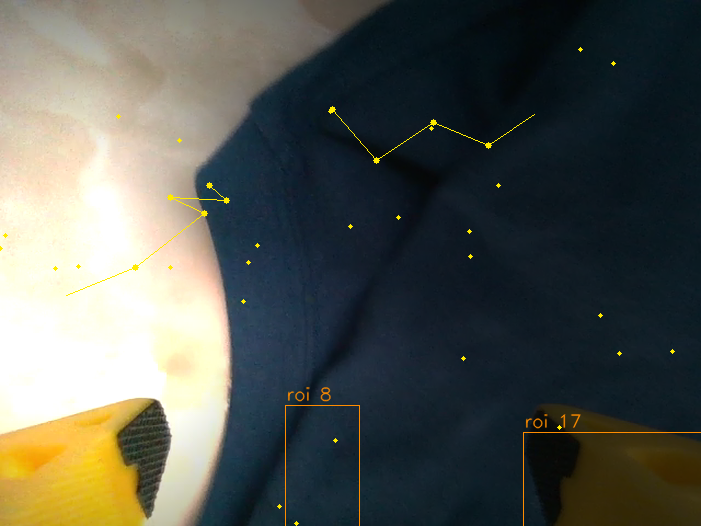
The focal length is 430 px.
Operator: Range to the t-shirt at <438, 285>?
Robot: 12.7 cm
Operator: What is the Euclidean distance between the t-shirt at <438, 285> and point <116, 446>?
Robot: 9.0 cm
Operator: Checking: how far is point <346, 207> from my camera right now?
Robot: 12.0 cm
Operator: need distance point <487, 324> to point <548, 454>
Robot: 4.8 cm
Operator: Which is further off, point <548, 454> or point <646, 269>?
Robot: point <646, 269>
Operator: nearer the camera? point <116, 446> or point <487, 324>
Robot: point <116, 446>
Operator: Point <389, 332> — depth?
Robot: 12.9 cm
